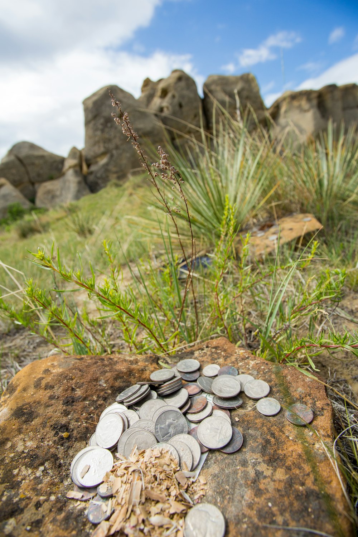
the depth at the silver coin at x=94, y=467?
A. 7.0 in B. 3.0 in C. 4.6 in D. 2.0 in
A. 7.0 in
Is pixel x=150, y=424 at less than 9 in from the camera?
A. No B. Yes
B. Yes
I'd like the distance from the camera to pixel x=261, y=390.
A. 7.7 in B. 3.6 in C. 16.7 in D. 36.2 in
A. 7.7 in
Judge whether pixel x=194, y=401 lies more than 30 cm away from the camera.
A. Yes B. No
B. No
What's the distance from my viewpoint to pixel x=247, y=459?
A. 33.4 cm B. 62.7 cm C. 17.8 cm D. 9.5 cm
C. 17.8 cm
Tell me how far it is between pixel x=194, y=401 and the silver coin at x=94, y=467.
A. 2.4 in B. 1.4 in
A. 2.4 in
